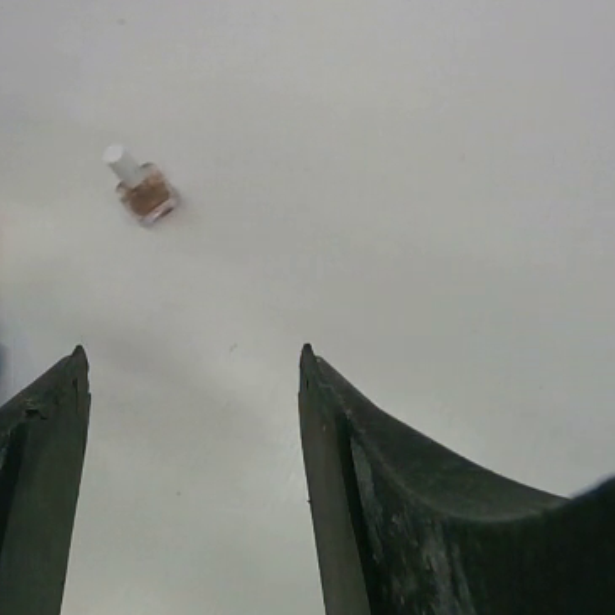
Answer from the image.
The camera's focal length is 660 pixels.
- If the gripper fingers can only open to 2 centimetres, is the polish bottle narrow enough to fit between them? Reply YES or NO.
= NO.
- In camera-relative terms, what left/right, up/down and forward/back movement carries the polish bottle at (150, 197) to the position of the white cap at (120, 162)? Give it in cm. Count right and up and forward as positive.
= [-1.8, +2.1, -2.1]
